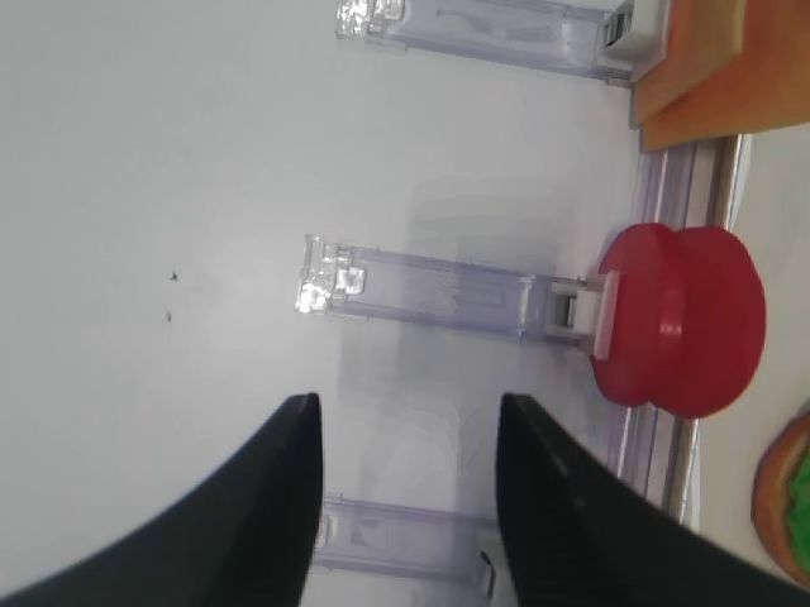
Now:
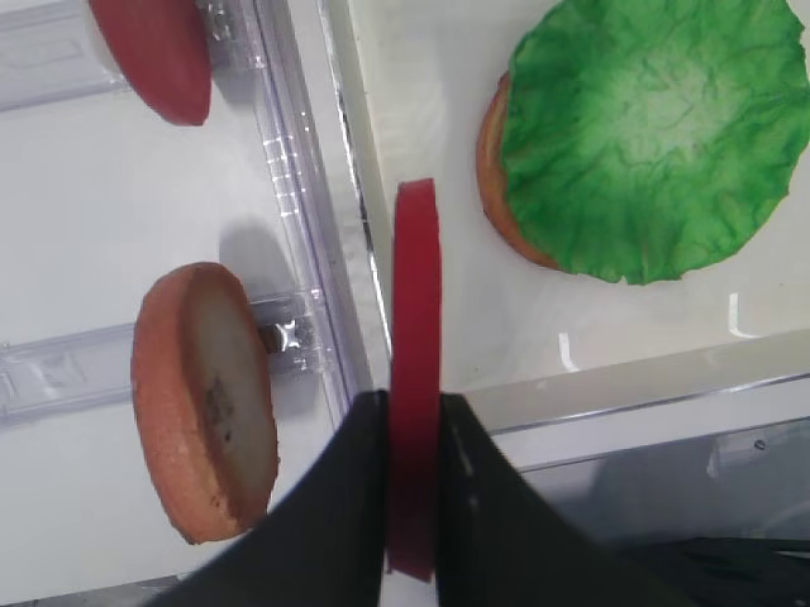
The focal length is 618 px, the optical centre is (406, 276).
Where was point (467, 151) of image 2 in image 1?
[751, 460]
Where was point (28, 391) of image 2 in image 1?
[338, 540]
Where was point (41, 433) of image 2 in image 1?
[330, 580]
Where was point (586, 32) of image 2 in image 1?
out of view
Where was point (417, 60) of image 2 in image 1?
hidden
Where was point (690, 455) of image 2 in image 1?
out of view
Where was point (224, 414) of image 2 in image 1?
out of view
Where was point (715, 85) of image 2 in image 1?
out of view
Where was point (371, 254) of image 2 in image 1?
hidden
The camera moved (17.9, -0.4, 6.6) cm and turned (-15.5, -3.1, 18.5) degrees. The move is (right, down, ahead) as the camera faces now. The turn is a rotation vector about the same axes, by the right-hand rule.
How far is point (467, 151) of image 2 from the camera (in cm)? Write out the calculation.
Same point in image 1: (751, 460)
Lens distortion: small
Without the rotation = (751, 460) rotated by (15.5, 3.1, -18.5) degrees = (804, 169)
Shift in x = 804 - 467 = 337 px
Pixels from centre = 804 - 406 = 398 px
Depth = (focal length · move right - pixels from centre · move ahead) / shift = (618 · 17.9 - 398 · 6.6) / 337 = (11062.2 - 2626.8) / 337 = 8435.4 / 337 = 25.0 cm
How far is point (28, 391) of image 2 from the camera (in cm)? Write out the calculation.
Same point in image 1: (338, 540)
Lens distortion: small
Without the rotation = (338, 540) rotated by (15.5, 3.1, -18.5) degrees = (430, 363)
Shift in x = 430 - 28 = 402 px
Pixels from centre = 430 - 406 = 24 px
Depth = (focal length · move right - pixels from centre · move ahead) / shift = (618 · 17.9 - 24 · 6.6) / 402 = (11062.2 - 158.4) / 402 = 10903.8 / 402 = 27.1 cm
